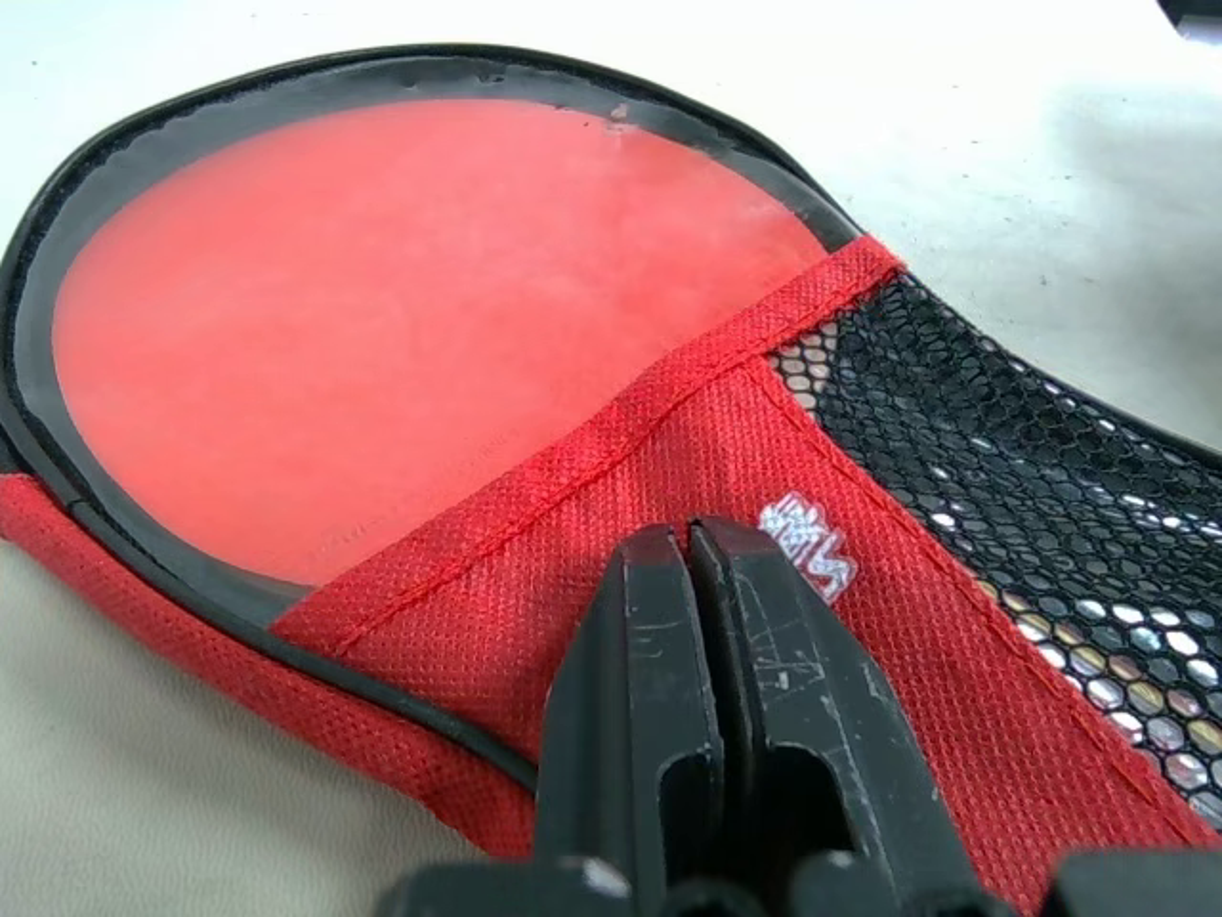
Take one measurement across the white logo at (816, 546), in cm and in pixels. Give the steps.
Real span ≈ 1.5 cm
Endpoints: (777, 502), (848, 582)
Span in the image = sqrt((848 - 777)^2 + (582 - 502)^2) = 107 px
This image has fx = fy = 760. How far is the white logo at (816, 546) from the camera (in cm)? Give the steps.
Depth = focal length * real span / span in the image = 760 * 1.5 / 107 = 10.7 cm
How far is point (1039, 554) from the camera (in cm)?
10.7
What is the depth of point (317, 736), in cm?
8.9
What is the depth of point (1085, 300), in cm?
18.1
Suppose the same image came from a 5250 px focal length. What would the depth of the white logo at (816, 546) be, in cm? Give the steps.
Depth = focal length * real span / span in the image = 5250 * 1.5 / 107 = 73.6 cm
